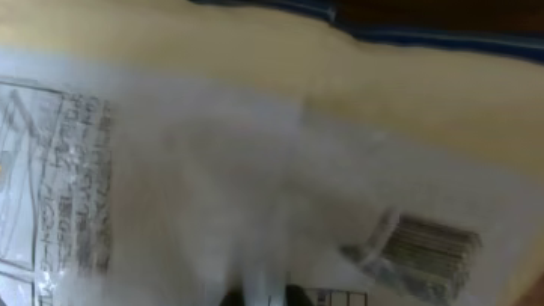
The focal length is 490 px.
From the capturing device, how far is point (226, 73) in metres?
0.111

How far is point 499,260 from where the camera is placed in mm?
123

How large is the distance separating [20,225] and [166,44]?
0.056m

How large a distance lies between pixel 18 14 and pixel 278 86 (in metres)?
0.061

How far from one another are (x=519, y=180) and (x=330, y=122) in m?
0.048

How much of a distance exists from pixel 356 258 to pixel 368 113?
3.5 centimetres

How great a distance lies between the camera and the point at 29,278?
11.6cm

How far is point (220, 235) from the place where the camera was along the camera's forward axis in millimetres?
118

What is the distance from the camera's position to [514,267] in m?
0.124

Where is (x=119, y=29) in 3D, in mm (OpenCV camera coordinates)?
(-34, -28, 108)

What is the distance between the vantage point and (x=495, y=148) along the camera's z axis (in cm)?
11.8

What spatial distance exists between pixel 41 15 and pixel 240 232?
0.068m

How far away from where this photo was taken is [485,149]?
118 millimetres

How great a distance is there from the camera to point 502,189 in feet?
0.393

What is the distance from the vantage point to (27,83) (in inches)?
4.32

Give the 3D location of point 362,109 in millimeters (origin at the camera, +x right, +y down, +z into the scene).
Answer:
(21, -10, 114)

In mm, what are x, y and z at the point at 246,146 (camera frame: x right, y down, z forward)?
(-6, -1, 114)
